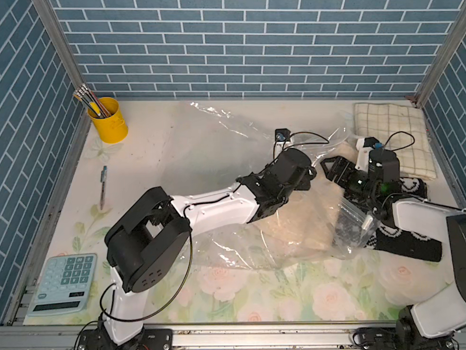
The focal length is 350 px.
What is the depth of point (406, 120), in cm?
111.2
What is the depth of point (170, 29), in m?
1.055
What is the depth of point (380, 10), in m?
1.009
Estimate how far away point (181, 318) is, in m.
0.793
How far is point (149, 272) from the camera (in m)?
0.477
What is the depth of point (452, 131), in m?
1.097
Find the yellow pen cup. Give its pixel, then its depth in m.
(112, 128), 1.053 m
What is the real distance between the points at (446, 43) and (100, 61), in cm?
109.9
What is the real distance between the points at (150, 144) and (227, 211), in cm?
60.0
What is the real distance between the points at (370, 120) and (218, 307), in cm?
72.3
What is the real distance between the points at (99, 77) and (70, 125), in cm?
18.8
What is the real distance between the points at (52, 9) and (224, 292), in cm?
89.6
